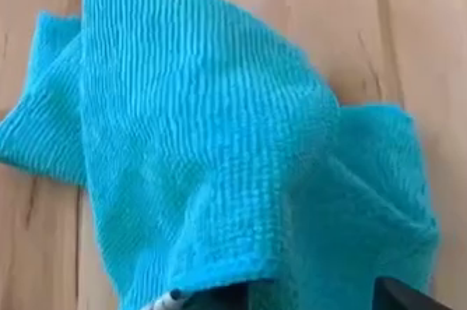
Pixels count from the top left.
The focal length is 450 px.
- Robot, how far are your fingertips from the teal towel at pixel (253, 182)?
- 33 millimetres
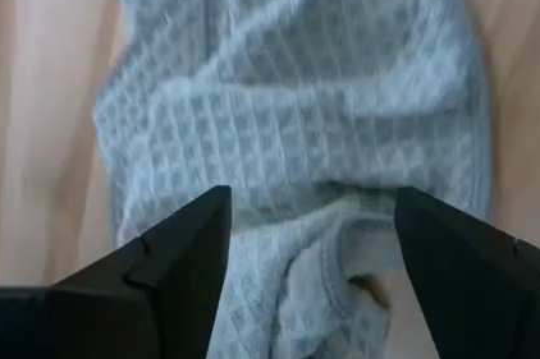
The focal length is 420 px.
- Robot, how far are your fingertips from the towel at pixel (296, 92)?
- 46 millimetres
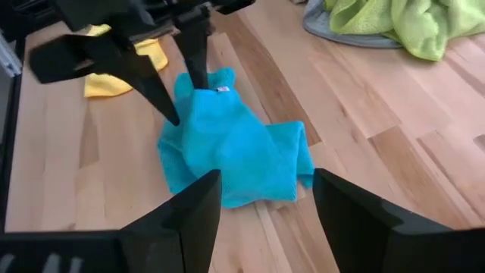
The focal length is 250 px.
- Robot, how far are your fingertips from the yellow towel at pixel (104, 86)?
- 359 millimetres
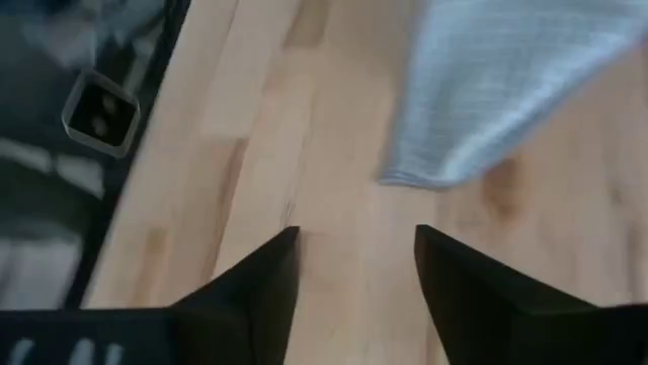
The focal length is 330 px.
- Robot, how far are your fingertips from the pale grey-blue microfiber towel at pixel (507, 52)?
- 150 millimetres
